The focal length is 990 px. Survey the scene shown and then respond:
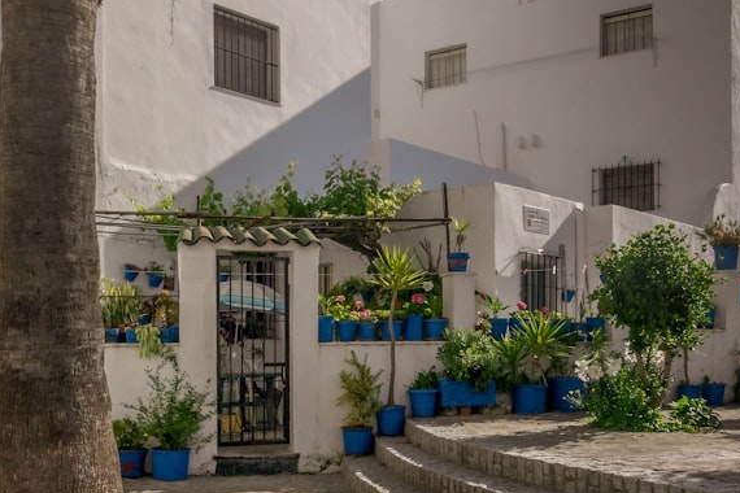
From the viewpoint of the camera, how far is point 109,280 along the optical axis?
11.6 m

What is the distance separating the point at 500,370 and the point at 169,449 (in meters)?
3.80

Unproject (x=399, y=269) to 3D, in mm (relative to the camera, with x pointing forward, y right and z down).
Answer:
(11643, 342, 261)

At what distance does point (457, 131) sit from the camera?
2031cm

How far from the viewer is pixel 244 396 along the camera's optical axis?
11.3 m

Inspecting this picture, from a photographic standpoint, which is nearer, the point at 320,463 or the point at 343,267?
the point at 320,463

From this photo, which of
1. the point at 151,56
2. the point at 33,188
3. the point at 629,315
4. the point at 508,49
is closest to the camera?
the point at 33,188

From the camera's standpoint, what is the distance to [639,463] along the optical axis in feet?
24.8

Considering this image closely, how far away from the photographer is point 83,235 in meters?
7.23

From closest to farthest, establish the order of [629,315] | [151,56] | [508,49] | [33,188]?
[33,188]
[629,315]
[151,56]
[508,49]

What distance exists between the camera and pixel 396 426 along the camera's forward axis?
37.0 feet

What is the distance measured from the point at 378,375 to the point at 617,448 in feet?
11.5

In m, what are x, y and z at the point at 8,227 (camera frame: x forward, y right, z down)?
(6.99, -2.57, -0.14)

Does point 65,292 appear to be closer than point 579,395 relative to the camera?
Yes

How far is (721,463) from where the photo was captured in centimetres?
751

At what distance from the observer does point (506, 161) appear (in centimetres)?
1950

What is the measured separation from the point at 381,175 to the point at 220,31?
11.4 ft

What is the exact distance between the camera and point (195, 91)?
1410 centimetres

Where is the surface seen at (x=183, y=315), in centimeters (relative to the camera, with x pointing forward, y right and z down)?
(1062, -200, 74)

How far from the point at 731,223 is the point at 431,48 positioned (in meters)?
7.21

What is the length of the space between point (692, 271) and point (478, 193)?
323 centimetres

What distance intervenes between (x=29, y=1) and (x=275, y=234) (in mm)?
4582

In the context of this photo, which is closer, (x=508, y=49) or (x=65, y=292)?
(x=65, y=292)
